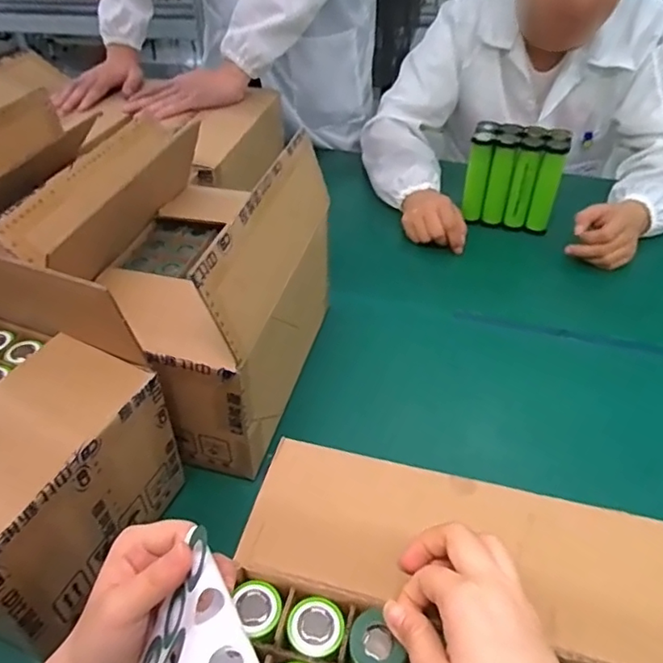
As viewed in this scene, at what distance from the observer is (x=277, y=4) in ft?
2.79

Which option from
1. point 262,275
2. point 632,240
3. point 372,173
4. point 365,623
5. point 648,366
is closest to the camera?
point 365,623

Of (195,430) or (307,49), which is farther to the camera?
(307,49)

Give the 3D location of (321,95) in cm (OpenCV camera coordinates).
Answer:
(-2.1, -44.2, 107.1)

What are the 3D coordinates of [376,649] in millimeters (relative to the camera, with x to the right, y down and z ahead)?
(26, 182, 320)

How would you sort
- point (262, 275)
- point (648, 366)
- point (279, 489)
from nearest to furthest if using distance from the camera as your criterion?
point (279, 489), point (262, 275), point (648, 366)

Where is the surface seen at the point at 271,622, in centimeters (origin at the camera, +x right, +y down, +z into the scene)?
(-3.4, 16.7, 31.9)

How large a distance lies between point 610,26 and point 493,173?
0.37 m

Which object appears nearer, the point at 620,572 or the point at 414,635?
the point at 414,635

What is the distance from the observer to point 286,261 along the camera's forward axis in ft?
1.81

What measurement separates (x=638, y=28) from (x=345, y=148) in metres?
0.53

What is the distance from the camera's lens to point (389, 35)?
5.245ft

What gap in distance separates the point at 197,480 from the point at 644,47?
1018 millimetres

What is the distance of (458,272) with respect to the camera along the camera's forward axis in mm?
903

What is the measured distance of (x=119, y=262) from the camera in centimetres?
58.9

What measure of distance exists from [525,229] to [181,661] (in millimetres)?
824

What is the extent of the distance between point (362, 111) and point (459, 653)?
3.362 feet

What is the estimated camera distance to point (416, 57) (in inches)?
42.16

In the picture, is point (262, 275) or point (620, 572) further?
point (262, 275)

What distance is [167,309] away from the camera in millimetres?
513

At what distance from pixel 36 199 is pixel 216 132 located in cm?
35.5

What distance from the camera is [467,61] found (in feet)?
3.44

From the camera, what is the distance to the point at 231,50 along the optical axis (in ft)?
2.86
